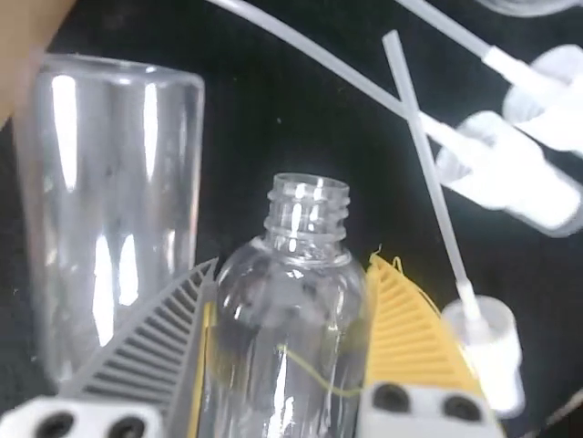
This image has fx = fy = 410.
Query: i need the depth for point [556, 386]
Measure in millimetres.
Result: 168mm
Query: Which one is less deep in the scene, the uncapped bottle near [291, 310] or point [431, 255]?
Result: the uncapped bottle near [291, 310]
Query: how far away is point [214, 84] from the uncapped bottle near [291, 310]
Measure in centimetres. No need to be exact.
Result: 8cm
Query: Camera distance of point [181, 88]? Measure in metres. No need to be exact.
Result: 0.13m
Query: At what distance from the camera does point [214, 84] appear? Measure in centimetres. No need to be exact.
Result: 13cm
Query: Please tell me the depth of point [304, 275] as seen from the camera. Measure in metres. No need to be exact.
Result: 0.13m
